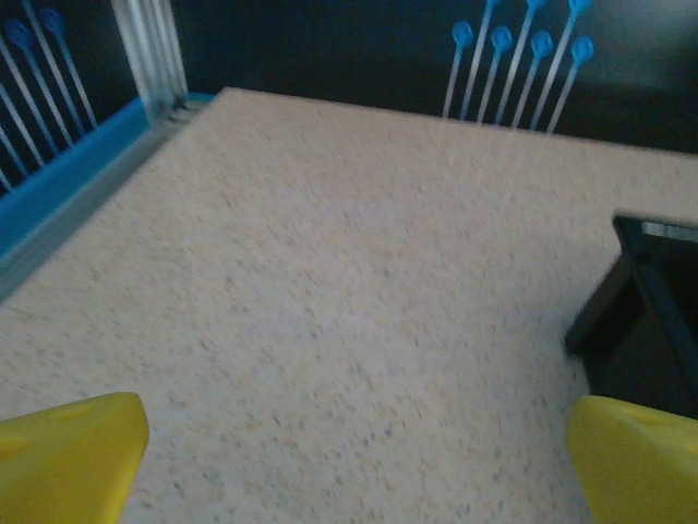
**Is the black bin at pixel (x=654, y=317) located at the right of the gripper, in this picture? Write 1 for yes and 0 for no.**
1

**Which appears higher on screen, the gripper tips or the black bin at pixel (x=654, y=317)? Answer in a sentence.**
The black bin at pixel (x=654, y=317) is higher in the camera image.

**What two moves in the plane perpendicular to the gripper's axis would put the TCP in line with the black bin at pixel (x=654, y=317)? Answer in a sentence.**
To line the gripper up with the black bin at pixel (x=654, y=317) in its own frame, it should move 12.2cm right and 2.6cm down.

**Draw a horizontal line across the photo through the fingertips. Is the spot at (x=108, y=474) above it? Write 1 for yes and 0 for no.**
0.

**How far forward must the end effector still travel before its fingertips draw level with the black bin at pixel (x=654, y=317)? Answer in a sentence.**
The black bin at pixel (x=654, y=317) lies ahead of the gripper tips, along the gripper axis, by 7.8cm.

